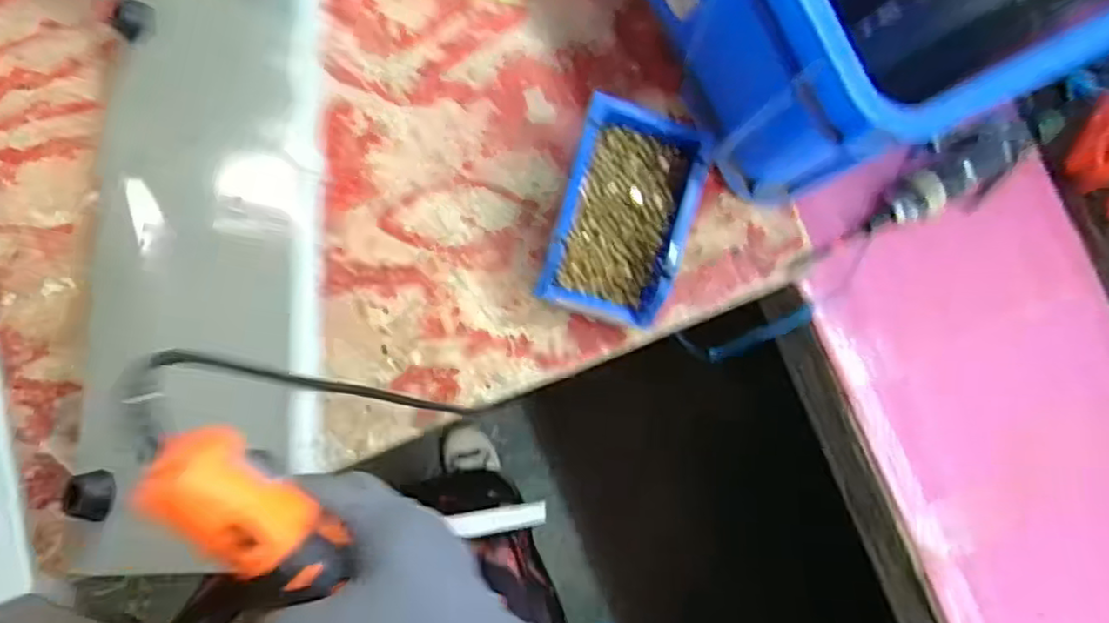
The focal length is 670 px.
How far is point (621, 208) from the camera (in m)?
0.501
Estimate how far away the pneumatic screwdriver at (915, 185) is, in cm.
58.0
